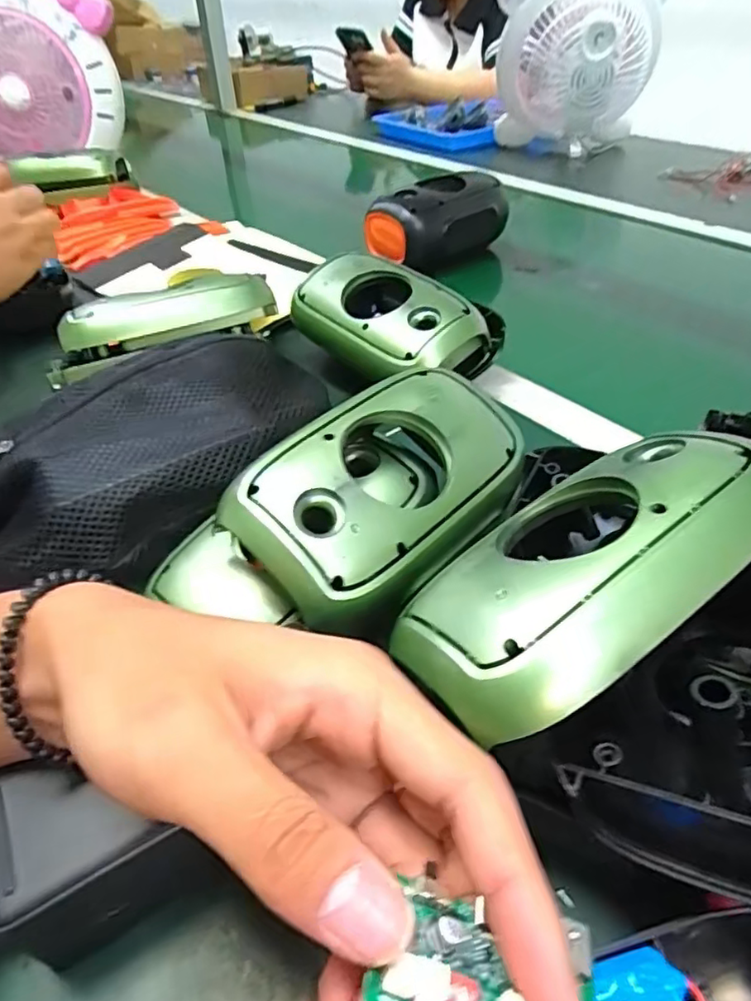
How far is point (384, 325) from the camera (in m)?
0.433
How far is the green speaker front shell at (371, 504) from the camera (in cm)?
29.2
